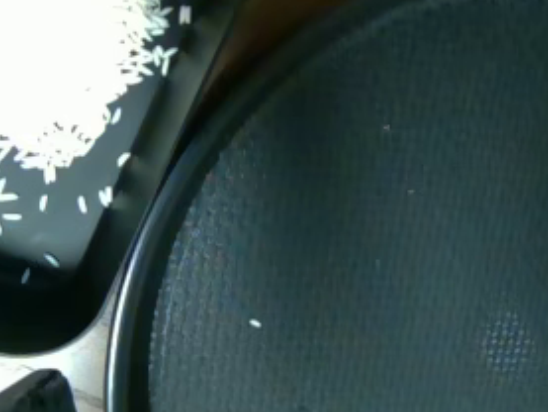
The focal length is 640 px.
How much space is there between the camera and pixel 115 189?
0.248 metres

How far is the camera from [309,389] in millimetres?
285

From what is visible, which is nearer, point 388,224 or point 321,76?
point 321,76

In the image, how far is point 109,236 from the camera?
25.0 centimetres

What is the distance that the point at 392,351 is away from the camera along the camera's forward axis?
11.41 inches

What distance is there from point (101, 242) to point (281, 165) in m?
0.075

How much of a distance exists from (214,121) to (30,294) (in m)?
0.091

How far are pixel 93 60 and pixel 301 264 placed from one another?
114mm

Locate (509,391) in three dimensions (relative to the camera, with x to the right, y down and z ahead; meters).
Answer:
(0.116, 0.091, 0.310)

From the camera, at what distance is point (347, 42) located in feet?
0.826

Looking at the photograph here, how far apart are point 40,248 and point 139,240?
0.118 feet

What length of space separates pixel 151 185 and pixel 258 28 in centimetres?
7.2

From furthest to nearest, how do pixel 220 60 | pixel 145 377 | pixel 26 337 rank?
1. pixel 145 377
2. pixel 220 60
3. pixel 26 337

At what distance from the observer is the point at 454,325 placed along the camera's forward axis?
294 millimetres

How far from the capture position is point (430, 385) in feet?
0.979

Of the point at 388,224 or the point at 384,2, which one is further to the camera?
the point at 388,224

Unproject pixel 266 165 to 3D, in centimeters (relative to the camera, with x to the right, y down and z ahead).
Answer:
(-0.3, -1.6, 25.7)

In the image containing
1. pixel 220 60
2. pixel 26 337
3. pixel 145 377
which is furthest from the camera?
pixel 145 377

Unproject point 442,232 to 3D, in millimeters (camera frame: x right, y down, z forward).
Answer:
(75, 12, 281)

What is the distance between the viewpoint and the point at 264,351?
276mm

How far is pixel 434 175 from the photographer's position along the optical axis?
27.4cm

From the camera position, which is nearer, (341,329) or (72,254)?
(72,254)

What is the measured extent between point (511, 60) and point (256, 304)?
0.496ft
